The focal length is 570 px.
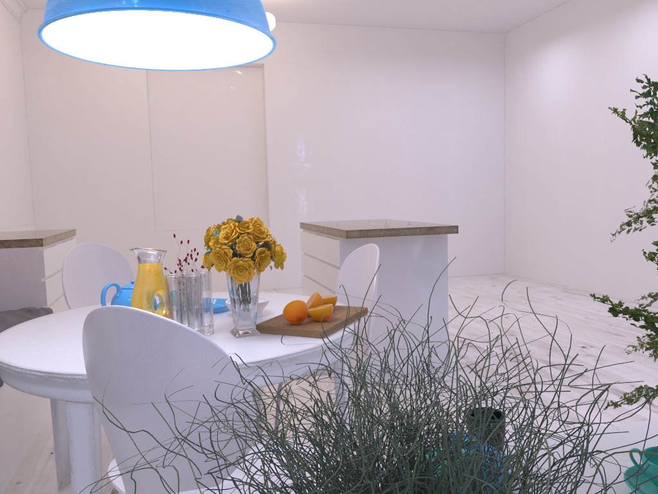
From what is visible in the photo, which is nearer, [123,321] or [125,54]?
[123,321]

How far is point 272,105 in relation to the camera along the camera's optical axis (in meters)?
6.26

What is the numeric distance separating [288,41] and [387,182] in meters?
1.92

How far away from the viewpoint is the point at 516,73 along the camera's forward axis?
6726 millimetres

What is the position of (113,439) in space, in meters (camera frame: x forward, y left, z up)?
(1.09, 0.41, -0.37)

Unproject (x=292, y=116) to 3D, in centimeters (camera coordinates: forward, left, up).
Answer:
(633, 40, 145)

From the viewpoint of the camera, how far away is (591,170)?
5.59 m

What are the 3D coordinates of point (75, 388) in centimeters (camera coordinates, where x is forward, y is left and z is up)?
(136, 60, -34)

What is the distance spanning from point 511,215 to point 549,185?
0.81m

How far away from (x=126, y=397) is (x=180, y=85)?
5622 millimetres

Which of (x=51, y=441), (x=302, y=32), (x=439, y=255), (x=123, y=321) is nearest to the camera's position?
(x=123, y=321)

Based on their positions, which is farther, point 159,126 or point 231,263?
point 159,126

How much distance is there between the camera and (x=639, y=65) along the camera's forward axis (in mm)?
4961

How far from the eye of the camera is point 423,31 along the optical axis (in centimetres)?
665

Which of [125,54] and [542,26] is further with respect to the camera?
[542,26]

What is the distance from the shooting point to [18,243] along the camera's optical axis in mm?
2997

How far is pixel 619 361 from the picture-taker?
3382mm

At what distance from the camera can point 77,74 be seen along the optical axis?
5.73m

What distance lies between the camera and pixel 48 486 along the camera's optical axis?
2075 mm

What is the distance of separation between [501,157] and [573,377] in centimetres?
439

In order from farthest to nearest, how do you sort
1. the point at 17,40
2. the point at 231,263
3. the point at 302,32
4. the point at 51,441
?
the point at 302,32 → the point at 17,40 → the point at 51,441 → the point at 231,263

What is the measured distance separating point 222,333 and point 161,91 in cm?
502

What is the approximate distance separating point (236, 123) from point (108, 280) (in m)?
3.94
